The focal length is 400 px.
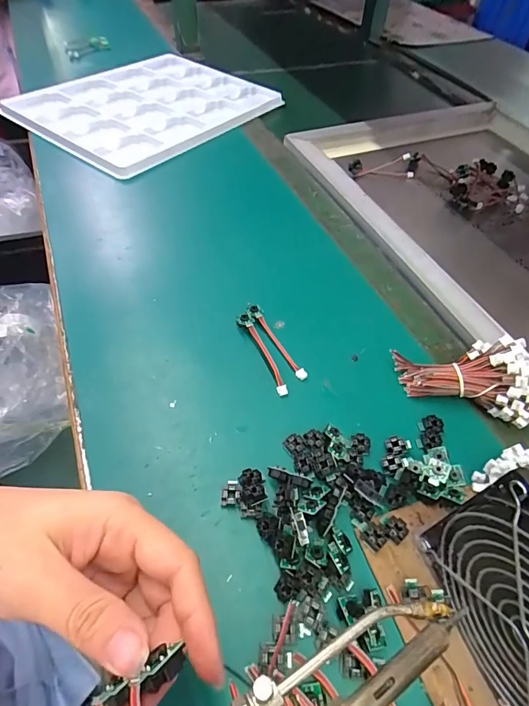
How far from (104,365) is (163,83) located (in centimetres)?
64.0

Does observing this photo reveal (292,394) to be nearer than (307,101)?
Yes

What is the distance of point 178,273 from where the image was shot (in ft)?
1.346

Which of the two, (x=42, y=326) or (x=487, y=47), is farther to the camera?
(x=487, y=47)

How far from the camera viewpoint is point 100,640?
0.466 ft

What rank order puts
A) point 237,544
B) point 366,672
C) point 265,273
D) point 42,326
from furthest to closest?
point 42,326 → point 265,273 → point 237,544 → point 366,672

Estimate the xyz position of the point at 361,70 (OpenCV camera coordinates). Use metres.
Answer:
(0.226, -0.658, 0.939)

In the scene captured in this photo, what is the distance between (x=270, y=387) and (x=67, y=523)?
203 millimetres

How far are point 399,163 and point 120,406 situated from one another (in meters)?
0.513

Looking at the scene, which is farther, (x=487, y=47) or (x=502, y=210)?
(x=487, y=47)

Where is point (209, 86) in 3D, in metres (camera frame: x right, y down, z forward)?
(-0.101, -0.487, 0.738)

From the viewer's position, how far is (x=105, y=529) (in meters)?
0.164

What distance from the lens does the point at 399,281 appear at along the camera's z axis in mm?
442

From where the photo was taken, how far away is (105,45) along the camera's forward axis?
2.749 feet

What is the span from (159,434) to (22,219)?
728 mm

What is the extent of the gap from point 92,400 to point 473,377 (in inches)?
12.16

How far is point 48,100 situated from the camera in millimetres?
641

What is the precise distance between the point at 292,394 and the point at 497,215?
1.356ft

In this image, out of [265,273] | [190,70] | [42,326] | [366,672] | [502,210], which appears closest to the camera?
[366,672]

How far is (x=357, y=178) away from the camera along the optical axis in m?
0.593

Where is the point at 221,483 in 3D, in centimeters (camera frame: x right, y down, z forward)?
(-3.1, 9.4, 29.1)

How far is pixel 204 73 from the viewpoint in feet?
2.560

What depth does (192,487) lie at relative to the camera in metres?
0.286
